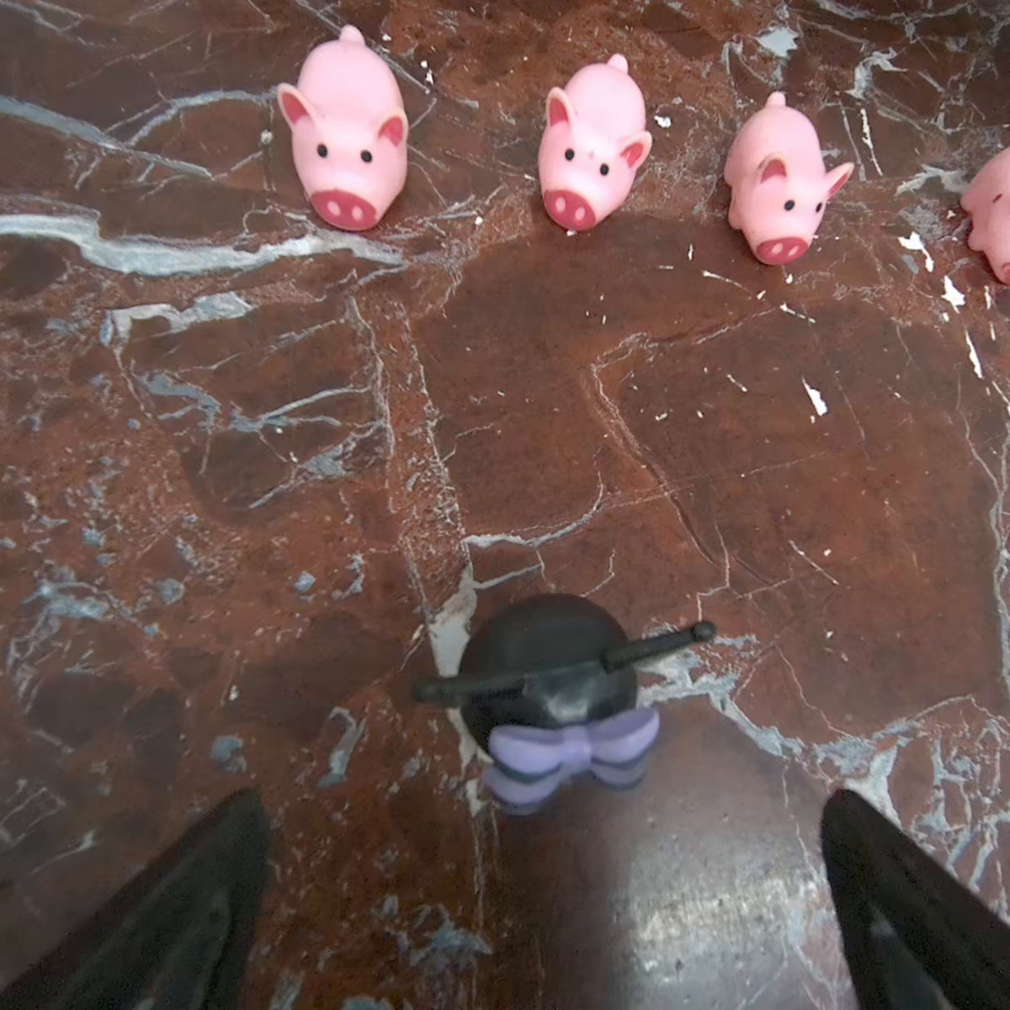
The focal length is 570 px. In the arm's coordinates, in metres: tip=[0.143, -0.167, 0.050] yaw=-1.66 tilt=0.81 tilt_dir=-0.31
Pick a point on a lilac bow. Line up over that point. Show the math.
Lilac bow: at (575, 752)
Spot straight below the gripper: (541, 826)
Gap right in the image: about 0.004 m
Gap up in the image: about 0.010 m
Image right, in the arm's axes = (cos(yaw), sin(yaw)) = (cos(-1.66), sin(-1.66)) = (-0.089, -0.996)
Image up, in the arm's axes = (-sin(yaw), cos(yaw)) = (0.996, -0.089)
Move = gap right * image right + gap up * image up = 0.004 * (-0.089, -0.996) + 0.010 * (0.996, -0.089) = (0.010, -0.005) m
Goal = tip + move = (0.143, -0.167) + (0.010, -0.005) = (0.153, -0.172) m
Distance to move = sqrt(0.010^2 + (-0.005)^2) = 0.011 m
Lined up to begin with (within 0.02 m)? 0.011 < 0.02, so yes
